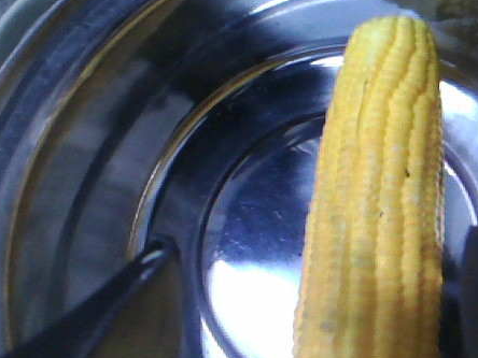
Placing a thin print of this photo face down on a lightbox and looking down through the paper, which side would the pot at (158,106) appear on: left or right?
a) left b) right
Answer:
b)
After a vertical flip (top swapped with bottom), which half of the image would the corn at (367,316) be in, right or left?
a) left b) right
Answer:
b)
